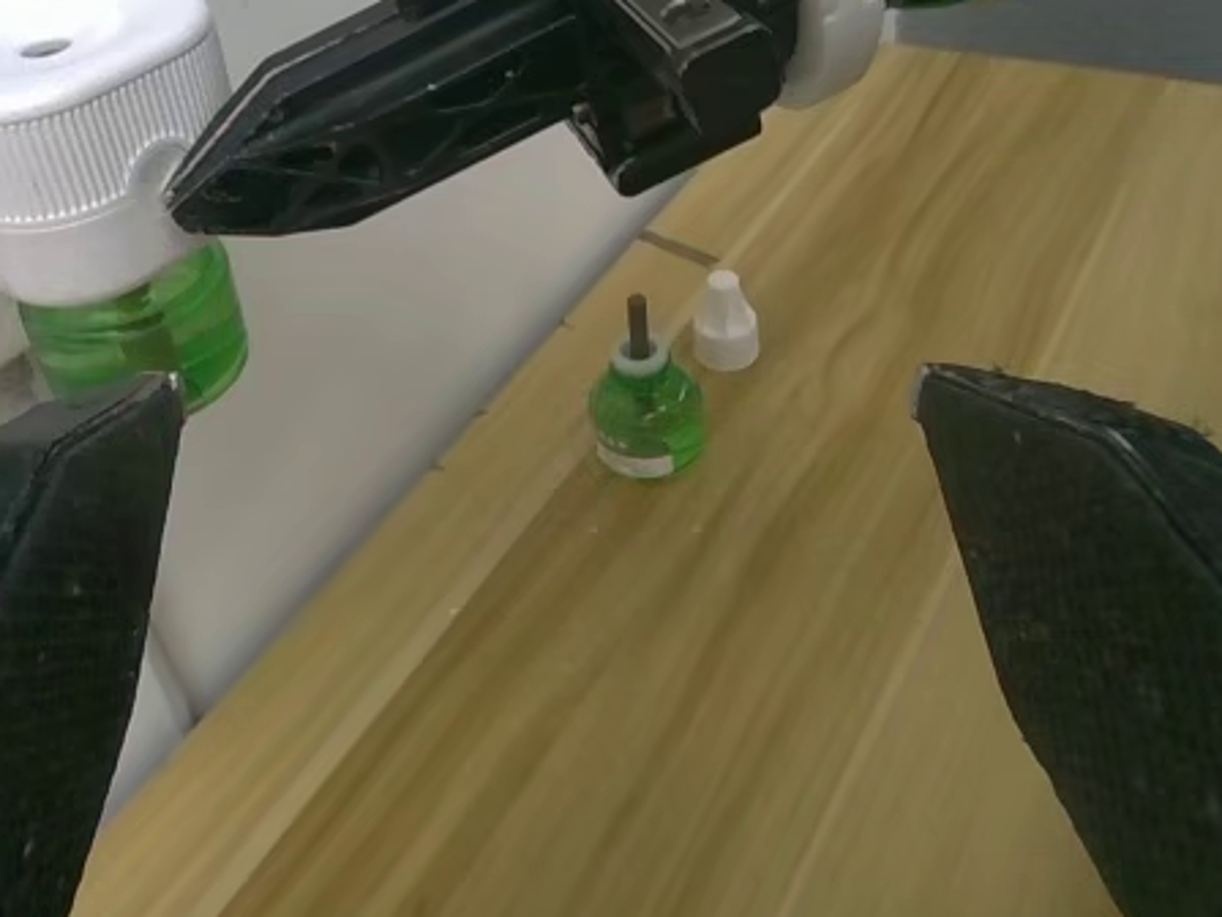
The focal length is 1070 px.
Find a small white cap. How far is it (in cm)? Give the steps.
Pixel: (724, 326)
Edges: (720, 271), (730, 371)
Size in pixels = sqrt((730 - 720)^2 + (371 - 271)^2) = 100 px
Physical size ≈ 4.4 cm
Depth = focal length * physical size / size in pixels = 1070 * 4.4 / 100 = 47.1 cm
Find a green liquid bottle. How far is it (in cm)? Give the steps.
Pixel: (645, 408)
Edges: (647, 326), (647, 478)
Size in pixels = 478 - 326 = 152 px
Physical size ≈ 6.2 cm
Depth = focal length * physical size / size in pixels = 1070 * 6.2 / 152 = 43.6 cm
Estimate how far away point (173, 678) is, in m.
0.405
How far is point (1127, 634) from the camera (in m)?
0.071
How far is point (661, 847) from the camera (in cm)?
32.4
